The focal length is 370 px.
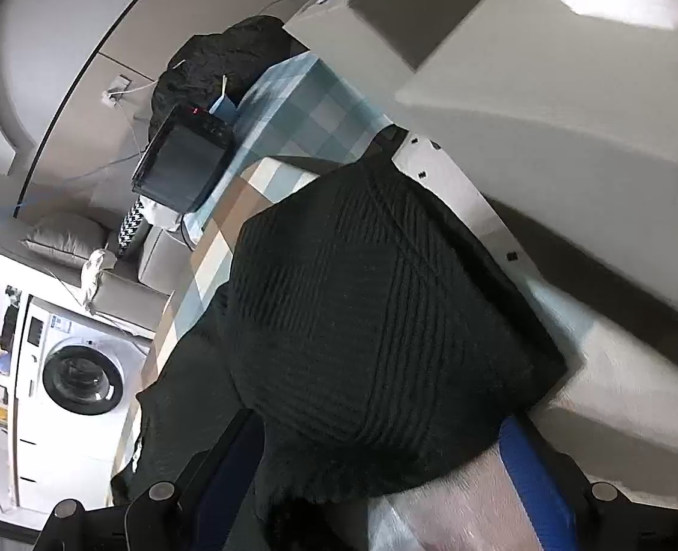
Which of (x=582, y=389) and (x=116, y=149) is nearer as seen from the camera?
(x=582, y=389)

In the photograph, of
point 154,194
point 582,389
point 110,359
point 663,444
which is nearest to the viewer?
point 663,444

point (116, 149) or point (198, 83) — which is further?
point (116, 149)

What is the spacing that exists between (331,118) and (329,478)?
3.207 ft

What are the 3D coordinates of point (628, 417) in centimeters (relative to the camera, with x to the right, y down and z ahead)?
(11.1, 5.2, 10.1)

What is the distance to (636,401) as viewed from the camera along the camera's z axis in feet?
0.333

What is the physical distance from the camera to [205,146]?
93.8cm

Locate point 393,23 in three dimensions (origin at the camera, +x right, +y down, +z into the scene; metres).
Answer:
(0.068, -0.379, 0.449)

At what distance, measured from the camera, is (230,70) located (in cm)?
130.7

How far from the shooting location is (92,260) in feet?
4.957

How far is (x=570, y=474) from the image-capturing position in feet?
0.222

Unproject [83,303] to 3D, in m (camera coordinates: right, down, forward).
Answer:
(-1.201, 0.086, 1.416)

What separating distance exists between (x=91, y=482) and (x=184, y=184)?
8.979 feet

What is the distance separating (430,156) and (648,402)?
88.5cm

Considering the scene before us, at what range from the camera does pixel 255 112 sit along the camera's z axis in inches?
41.57

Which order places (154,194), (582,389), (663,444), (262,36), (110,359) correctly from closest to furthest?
1. (663,444)
2. (582,389)
3. (154,194)
4. (262,36)
5. (110,359)

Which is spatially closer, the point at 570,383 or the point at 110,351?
the point at 570,383

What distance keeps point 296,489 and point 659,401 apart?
161 millimetres

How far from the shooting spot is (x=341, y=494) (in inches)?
5.62

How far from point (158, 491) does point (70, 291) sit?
1.827 metres

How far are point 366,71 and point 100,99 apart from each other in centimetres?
222.5

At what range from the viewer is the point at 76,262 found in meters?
1.700

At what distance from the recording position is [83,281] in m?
1.469
